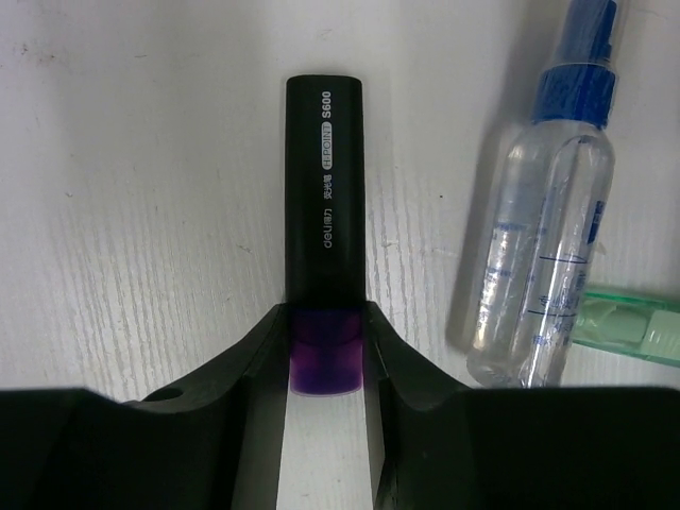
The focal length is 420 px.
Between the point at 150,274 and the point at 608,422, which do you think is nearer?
the point at 608,422

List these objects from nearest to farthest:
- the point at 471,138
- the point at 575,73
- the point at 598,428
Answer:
the point at 598,428 → the point at 575,73 → the point at 471,138

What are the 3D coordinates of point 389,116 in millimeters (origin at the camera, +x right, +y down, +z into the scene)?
(16, -48, 143)

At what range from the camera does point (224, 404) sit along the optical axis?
66 millimetres

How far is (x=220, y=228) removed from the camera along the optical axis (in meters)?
0.14

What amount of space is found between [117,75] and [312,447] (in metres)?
0.15

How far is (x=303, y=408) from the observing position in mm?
161

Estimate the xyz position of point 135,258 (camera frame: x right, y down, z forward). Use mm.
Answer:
(-70, 0, 142)

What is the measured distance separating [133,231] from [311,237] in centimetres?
6.0

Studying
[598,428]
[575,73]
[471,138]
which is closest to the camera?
[598,428]

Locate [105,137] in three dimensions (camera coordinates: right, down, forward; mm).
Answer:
(-76, -38, 133)

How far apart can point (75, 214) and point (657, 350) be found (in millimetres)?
217

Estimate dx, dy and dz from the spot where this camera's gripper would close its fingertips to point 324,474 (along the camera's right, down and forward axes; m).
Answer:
(-0.002, 0.068, 0.019)

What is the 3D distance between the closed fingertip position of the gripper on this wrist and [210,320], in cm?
4.2

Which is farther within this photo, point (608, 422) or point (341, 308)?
point (341, 308)

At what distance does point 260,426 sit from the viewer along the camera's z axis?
84 mm

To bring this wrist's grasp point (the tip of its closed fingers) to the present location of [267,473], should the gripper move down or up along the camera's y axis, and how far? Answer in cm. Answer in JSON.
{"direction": "down", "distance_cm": 2.8}

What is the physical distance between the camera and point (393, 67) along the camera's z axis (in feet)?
0.46

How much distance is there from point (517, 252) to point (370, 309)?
52 millimetres

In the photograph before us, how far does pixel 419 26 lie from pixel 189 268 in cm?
11.2

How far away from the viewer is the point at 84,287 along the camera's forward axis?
5.57 inches

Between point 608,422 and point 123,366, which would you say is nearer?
point 608,422

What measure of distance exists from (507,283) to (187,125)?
0.12m

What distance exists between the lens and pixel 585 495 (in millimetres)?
29

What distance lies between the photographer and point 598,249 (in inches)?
6.42

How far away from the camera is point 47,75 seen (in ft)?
0.42

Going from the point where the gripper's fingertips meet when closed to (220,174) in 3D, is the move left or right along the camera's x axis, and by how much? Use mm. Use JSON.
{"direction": "left", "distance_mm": 35}
